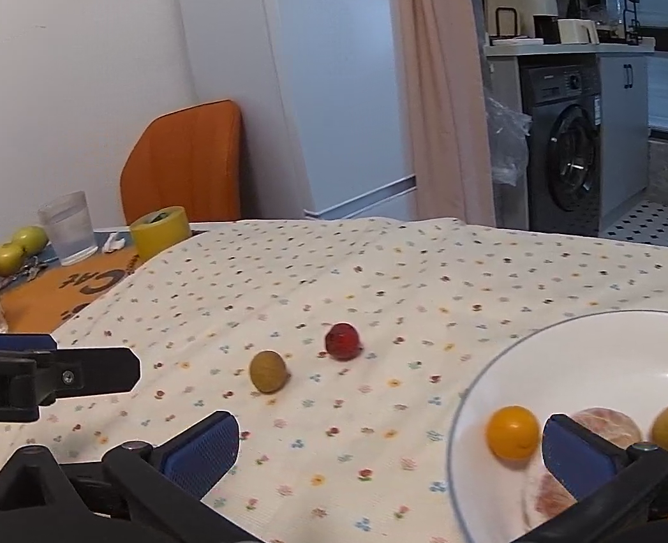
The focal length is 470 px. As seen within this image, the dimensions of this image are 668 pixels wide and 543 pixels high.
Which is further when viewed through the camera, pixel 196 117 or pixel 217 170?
pixel 196 117

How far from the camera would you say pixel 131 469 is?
0.076m

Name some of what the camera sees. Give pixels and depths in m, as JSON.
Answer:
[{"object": "white plate", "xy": [662, 348], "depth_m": 0.220}, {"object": "tan round fruit", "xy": [268, 371], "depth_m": 0.301}]

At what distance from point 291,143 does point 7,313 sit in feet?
2.288

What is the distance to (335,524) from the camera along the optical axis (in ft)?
0.665

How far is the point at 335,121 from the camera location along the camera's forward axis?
1.062 meters

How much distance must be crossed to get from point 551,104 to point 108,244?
4.862 ft

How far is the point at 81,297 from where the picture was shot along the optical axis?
0.548 metres

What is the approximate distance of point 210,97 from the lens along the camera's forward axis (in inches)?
49.99

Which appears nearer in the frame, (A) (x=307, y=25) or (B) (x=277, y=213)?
(A) (x=307, y=25)

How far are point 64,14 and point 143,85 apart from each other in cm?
35.1

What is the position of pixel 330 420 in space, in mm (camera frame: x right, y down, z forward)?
(-3, 88, 272)

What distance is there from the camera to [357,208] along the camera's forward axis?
115.9 cm

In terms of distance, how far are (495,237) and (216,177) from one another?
808 millimetres

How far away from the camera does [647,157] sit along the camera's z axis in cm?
215.2

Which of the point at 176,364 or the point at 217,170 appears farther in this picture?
the point at 217,170

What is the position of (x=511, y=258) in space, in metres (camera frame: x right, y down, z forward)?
(0.161, -0.014, 0.413)

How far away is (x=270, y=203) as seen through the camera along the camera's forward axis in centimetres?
120.3
